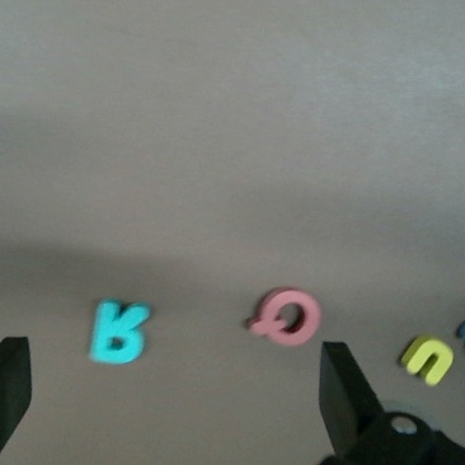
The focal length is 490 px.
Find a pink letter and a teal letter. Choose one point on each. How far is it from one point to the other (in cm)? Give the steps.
Pink letter: pixel (267, 325), depth ≈ 27.2 cm
Teal letter: pixel (117, 344), depth ≈ 27.1 cm
Difference across the image ≈ 8.3 cm
Depth difference = 27.2 − 27.1 = 0.1 cm
Straight-line distance = √(difference across the image² + depth difference²) = √(8.3² + 0.1²) = 8.3 cm
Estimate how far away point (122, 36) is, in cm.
25.2
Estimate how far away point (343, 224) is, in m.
0.276
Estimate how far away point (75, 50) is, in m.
0.251
